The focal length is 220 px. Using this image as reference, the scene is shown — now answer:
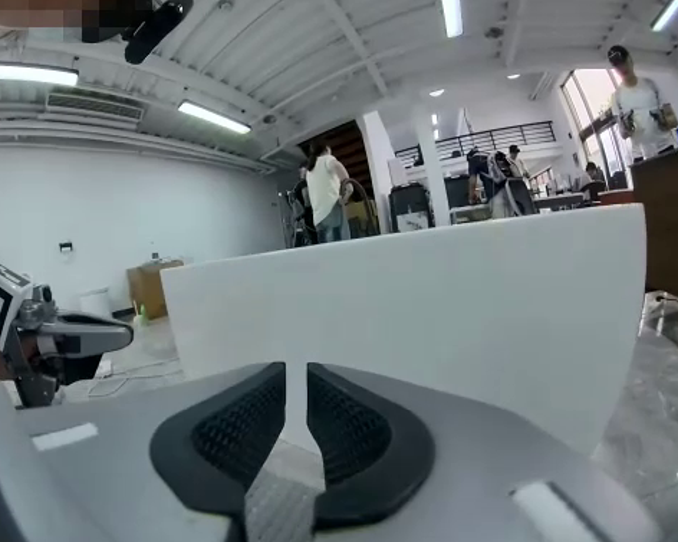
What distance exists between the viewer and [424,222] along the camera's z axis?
246.6 cm

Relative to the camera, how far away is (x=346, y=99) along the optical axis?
283.8cm

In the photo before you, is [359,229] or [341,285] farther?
[359,229]

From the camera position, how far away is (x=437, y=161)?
2.621 metres

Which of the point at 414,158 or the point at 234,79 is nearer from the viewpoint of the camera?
the point at 234,79

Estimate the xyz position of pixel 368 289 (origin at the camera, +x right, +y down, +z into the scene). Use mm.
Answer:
(48, 30, 356)

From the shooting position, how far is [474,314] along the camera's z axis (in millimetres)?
296

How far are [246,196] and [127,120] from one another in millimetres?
2639

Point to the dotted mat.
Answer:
(273, 513)

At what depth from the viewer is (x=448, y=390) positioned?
327mm

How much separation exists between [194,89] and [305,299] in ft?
10.287

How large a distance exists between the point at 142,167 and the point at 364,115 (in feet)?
11.952

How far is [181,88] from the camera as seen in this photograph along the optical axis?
1669 mm

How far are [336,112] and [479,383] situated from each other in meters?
3.740

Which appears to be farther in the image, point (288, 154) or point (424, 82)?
point (288, 154)

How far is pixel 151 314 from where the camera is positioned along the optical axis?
1.859 m

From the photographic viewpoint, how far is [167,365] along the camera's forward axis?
927 millimetres

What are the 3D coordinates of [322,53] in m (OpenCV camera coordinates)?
(-0.078, -2.505, 1.850)
